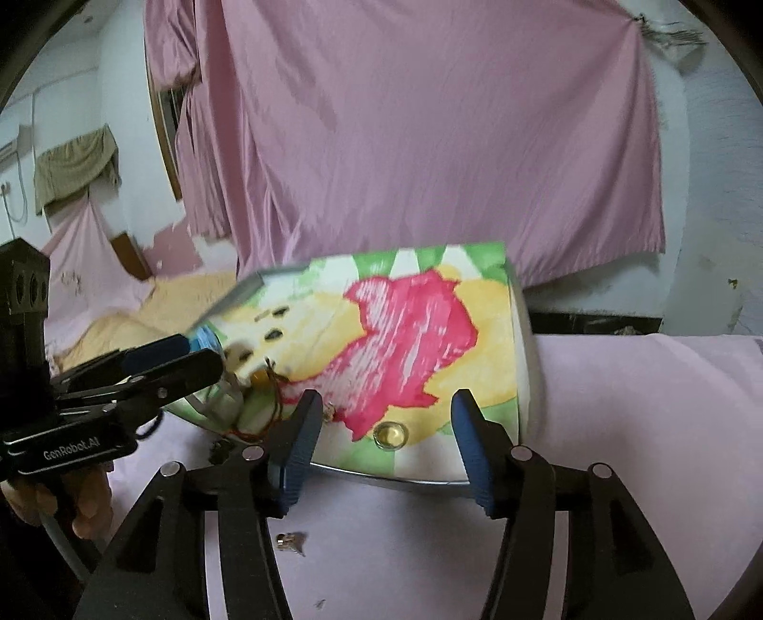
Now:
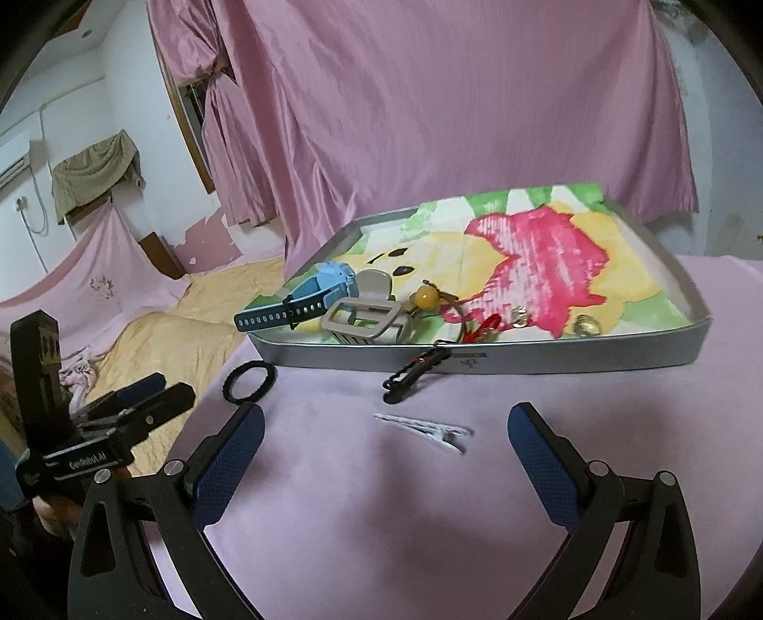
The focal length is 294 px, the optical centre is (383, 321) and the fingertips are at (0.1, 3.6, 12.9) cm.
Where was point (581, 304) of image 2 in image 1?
[402, 404]
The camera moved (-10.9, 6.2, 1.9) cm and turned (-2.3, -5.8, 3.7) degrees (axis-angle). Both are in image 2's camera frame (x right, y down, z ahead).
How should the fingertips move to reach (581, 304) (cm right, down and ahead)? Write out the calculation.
Match in image 1: (402, 404)
Lens distortion: too large to triangulate
Depth by eye ≈ 18.1 cm
Right of the camera ≈ 14.6 cm
Down from the camera ≈ -1.3 cm
From the fingertips = (right, down, depth) − fingertips = (14.6, -1.3, 18.1) − (0.1, 3.6, 12.9) = (14.5, -4.9, 5.2) cm
Between the fingers? no
